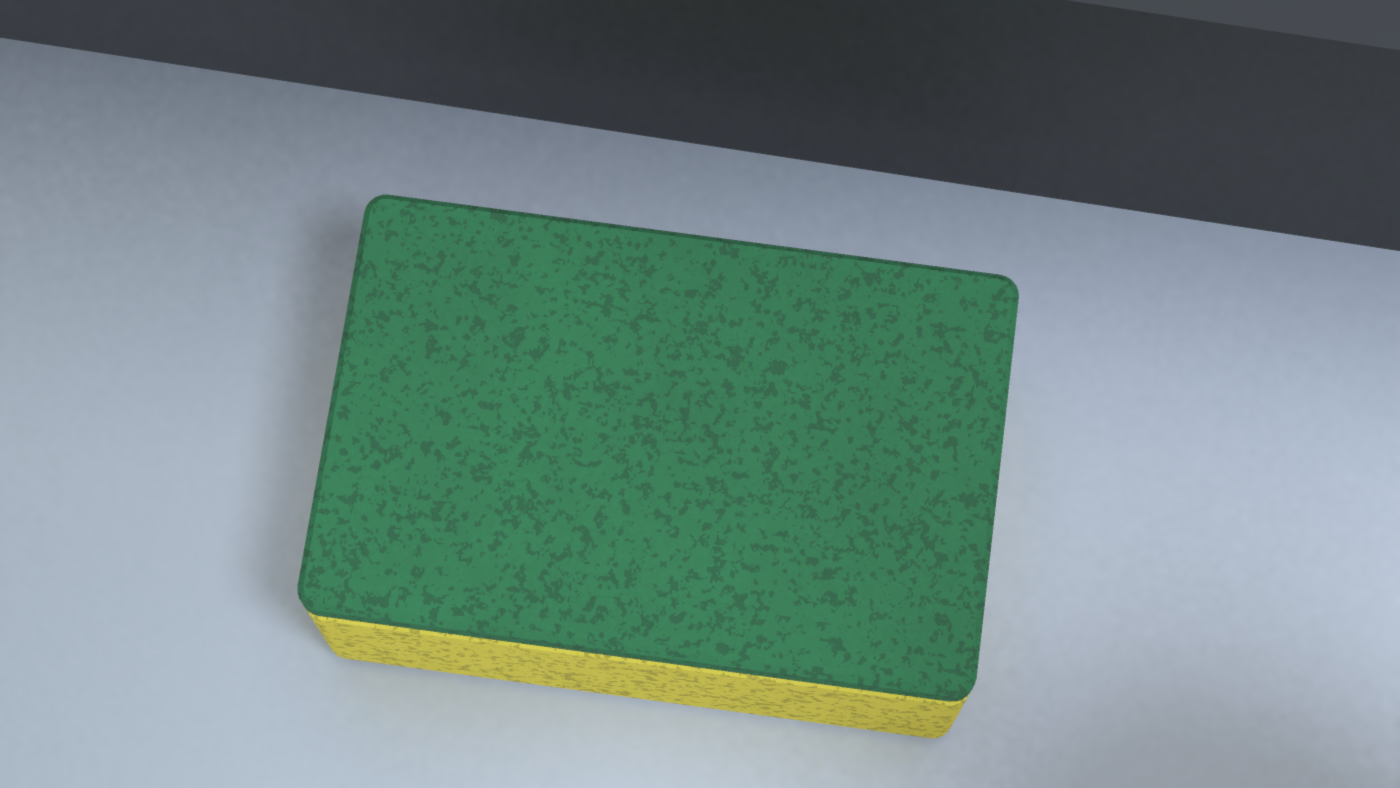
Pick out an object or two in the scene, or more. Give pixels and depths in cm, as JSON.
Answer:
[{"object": "sponge", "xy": [662, 466], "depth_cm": 40.0}]

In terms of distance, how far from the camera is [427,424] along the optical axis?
40.2 centimetres

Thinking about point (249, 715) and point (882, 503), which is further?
point (249, 715)

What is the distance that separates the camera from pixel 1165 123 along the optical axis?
1.368 feet

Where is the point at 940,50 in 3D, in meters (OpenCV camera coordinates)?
(0.034, -0.049, 0.405)

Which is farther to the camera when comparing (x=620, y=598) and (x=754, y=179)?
(x=754, y=179)

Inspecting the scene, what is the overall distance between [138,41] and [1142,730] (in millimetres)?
190

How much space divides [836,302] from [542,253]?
0.043m

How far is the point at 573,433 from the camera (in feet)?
1.318

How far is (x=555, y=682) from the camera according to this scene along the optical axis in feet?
1.396

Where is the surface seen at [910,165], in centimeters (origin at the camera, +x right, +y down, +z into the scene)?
(3.3, -3.6, 45.0)

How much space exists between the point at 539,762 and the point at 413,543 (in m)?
0.049

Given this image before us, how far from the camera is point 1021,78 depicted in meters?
0.410

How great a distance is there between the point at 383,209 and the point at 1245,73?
12.4cm

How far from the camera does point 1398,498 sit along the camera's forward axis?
440mm

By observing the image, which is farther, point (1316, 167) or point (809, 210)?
point (809, 210)

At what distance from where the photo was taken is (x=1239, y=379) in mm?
446

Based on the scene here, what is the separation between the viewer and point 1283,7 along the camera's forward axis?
382 mm
